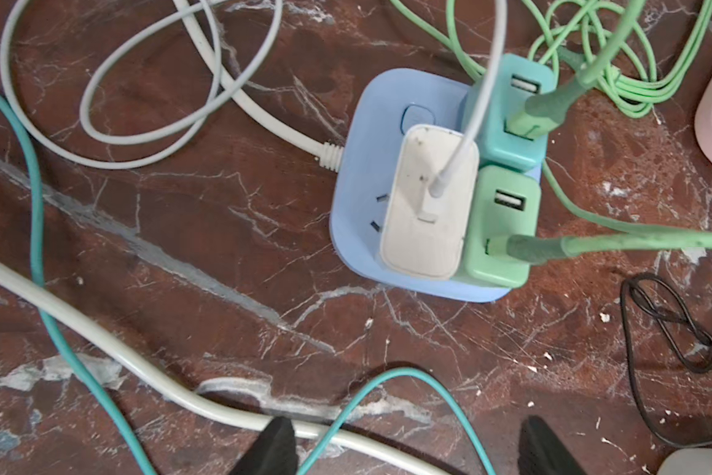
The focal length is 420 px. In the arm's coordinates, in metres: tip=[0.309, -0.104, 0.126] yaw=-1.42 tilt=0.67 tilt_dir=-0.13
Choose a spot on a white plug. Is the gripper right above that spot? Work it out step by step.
White plug: pixel (420, 249)
Where the gripper would land: (351, 358)
Error right in the image ≈ 0.012 m
Error up in the image ≈ 0.044 m
Image right, in the arm's axes = (cos(yaw), sin(yaw)) = (cos(-1.42), sin(-1.42)) = (0.150, -0.989)
Image up, in the arm's axes = (-sin(yaw), cos(yaw)) = (0.989, 0.150)
Move = error right · image right + error up · image up = 0.012 · (0.150, -0.989) + 0.044 · (0.989, 0.150) = (0.045, -0.005) m
Target = tip + move = (0.309, -0.104) + (0.045, -0.005) = (0.354, -0.109) m
Length of the move = √(0.045² + (-0.005)²) = 0.045 m
Lined up (within 0.02 m)? 0.045 ≥ 0.02, so no
